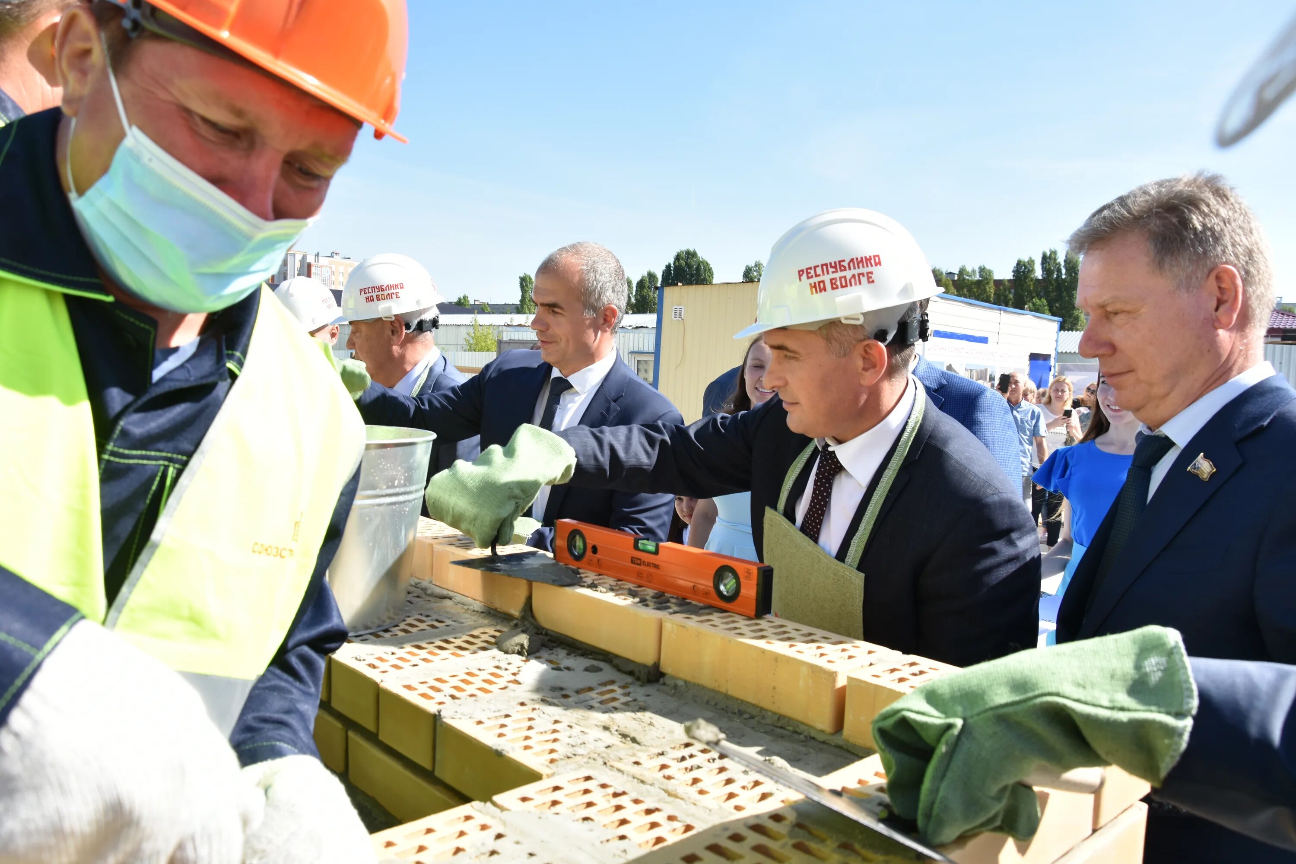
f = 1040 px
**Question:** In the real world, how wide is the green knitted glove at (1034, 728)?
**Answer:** 12.1cm

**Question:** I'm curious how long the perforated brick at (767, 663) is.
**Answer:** 23.7cm

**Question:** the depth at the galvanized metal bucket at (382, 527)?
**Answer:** 121.0cm

